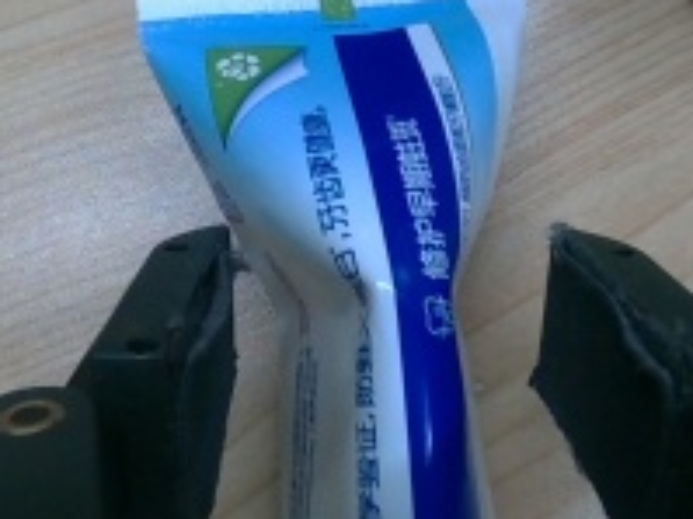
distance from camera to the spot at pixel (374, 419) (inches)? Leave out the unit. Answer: 3.3
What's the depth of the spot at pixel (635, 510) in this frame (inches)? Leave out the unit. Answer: 3.1
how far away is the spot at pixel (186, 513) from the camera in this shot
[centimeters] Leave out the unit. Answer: 7.5
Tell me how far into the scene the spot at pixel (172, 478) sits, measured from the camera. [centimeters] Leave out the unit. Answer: 7.3
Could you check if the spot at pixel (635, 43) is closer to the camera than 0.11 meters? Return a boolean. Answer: false
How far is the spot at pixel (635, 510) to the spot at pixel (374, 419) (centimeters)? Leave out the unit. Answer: 2.8
